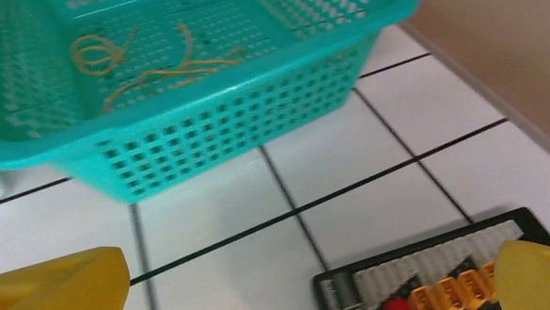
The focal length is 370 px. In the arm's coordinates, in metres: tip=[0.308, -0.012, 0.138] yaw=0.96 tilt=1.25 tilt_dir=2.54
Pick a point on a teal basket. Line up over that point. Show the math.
Teal basket: at (235, 134)
Where the gripper would land: below the image
Offset right in the image ≈ -0.049 m
Offset up in the image ≈ 0.131 m
Image right, in the arm's axes = (cos(yaw), sin(yaw)) = (cos(0.96), sin(0.96)) = (0.574, 0.819)
Image up, in the arm's axes = (-sin(yaw), cos(yaw)) = (-0.819, 0.574)
Move = offset right × image right + offset up × image up = -0.049 × (0.574, 0.819) + 0.131 × (-0.819, 0.574) = (-0.135, 0.035) m
Goal = tip + move = (0.308, -0.012) + (-0.135, 0.035) = (0.173, 0.023) m
Distance to move = √((-0.135)² + 0.035²) = 0.139 m
Already lined up (within 0.02 m)? 0.139 ≥ 0.02, so no
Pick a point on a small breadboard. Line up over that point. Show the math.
Small breadboard: at (423, 294)
Where the gripper would land: below the image
Offset right in the image ≈ 0.056 m
Offset up in the image ≈ 0.032 m
Image right, in the arm's axes = (cos(yaw), sin(yaw)) = (cos(0.96), sin(0.96)) = (0.574, 0.819)
Image up, in the arm's axes = (-sin(yaw), cos(yaw)) = (-0.819, 0.574)
Move = offset right × image right + offset up × image up = 0.056 × (0.574, 0.819) + 0.032 × (-0.819, 0.574) = (0.006, 0.064) m
Goal = tip + move = (0.308, -0.012) + (0.006, 0.064) = (0.314, 0.052) m
Distance to move = √(0.006² + 0.064²) = 0.064 m
Already lined up (within 0.02 m)? 0.064 ≥ 0.02, so no
